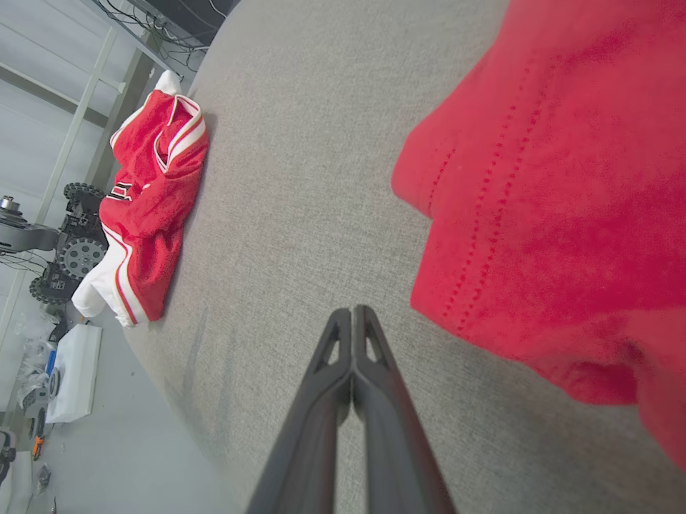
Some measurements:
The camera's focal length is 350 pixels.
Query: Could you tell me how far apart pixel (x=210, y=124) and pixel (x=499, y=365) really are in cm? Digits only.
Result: 34.0
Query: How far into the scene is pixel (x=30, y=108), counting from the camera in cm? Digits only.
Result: 175.7
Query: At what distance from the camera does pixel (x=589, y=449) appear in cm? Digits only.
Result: 9.5
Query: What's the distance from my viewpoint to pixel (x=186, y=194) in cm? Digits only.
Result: 31.7
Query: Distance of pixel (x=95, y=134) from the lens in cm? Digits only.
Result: 193.8
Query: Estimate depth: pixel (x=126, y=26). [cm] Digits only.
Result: 133.5
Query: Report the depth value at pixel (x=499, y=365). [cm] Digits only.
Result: 11.9
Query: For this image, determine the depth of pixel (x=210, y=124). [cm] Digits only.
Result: 35.2
